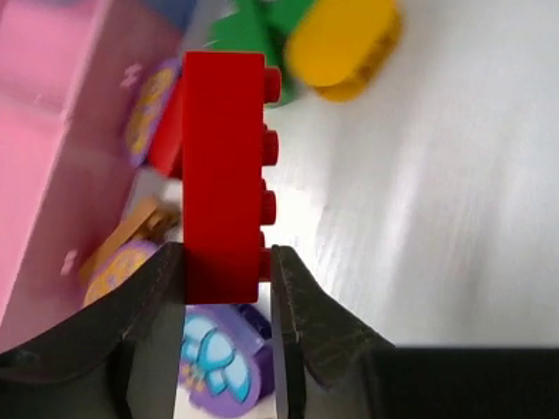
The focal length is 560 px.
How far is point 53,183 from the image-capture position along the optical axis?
0.28 metres

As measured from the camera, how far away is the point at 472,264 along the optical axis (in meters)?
0.28

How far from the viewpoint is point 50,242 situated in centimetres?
29.0

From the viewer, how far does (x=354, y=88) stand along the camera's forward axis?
11.68 inches

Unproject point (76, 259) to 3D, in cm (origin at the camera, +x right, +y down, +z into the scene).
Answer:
(-11.6, 2.8, 31.2)

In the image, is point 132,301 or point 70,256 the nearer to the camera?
point 132,301

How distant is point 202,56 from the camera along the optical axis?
0.13 m

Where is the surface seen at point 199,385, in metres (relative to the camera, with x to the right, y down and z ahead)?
(-0.040, 0.089, 0.283)

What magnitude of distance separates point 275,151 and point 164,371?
6.0 centimetres

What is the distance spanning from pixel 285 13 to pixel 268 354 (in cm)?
17.4

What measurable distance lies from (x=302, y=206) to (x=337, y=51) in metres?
0.08

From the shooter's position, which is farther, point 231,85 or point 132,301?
point 231,85

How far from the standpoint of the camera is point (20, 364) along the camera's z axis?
0.227 ft

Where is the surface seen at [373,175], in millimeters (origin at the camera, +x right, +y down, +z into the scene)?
(49, -18, 296)

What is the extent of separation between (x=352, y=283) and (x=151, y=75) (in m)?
0.16

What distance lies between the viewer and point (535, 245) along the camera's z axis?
26.9 centimetres

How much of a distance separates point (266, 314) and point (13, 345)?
136 millimetres

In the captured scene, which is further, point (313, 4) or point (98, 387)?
point (313, 4)

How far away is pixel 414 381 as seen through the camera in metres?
0.03

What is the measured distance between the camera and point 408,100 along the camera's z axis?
0.29m

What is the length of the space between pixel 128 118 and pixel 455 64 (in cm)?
17.9

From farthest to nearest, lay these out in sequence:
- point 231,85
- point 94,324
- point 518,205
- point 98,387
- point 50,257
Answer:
point 50,257 > point 518,205 > point 231,85 > point 94,324 > point 98,387

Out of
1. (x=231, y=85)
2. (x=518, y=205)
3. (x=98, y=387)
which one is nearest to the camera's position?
(x=98, y=387)
